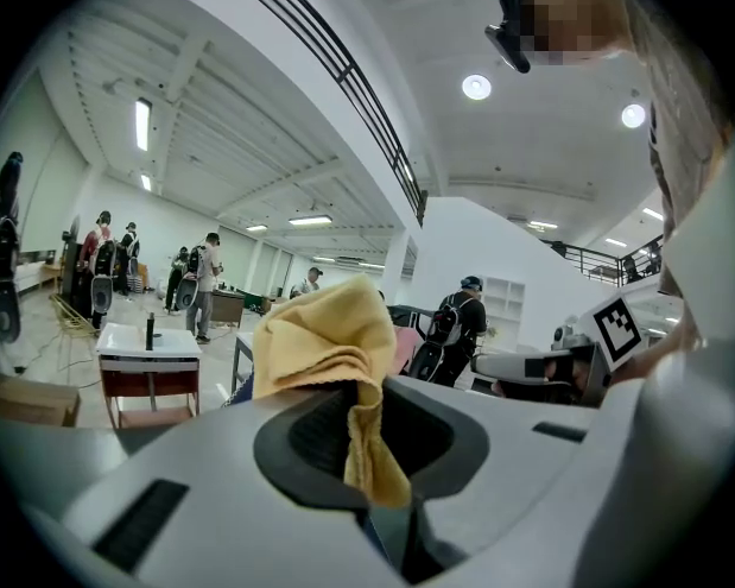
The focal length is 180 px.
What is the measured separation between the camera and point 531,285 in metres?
2.54

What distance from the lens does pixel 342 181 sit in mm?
2328

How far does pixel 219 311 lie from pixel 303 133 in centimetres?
359.8

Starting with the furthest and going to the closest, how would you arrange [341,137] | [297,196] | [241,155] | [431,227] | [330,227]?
[330,227] > [431,227] > [297,196] > [241,155] > [341,137]

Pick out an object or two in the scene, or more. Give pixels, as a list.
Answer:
- cloth (327, 347)

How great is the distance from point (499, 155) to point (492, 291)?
429.4 cm

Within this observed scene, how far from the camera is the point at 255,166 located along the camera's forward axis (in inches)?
83.46

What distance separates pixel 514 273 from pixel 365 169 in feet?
9.96

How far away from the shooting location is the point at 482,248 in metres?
3.04

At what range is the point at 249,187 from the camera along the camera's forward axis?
2724 mm

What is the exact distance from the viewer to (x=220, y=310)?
3.12 m

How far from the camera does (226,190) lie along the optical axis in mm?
2872

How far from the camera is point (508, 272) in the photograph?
9.017ft

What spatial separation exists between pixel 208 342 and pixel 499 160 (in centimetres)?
827.6

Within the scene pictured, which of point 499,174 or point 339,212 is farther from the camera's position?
point 499,174

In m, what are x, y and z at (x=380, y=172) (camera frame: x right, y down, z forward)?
(0.159, -1.456, 1.895)

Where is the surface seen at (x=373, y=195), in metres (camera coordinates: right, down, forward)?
(0.078, -1.279, 2.136)

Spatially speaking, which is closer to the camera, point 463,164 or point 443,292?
point 443,292
